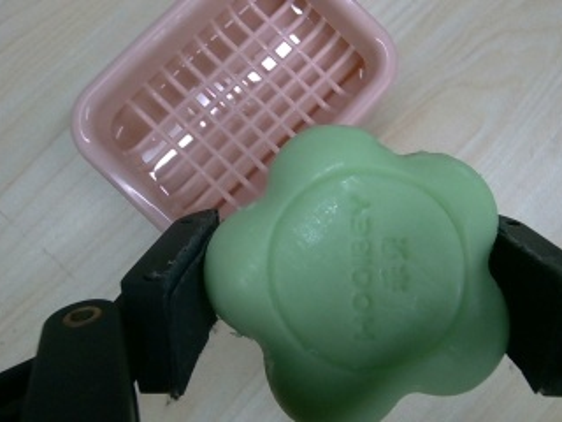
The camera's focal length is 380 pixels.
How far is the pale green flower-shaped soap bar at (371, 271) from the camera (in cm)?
7.8
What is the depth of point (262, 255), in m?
0.073
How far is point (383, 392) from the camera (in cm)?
7.6
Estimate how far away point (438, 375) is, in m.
0.078
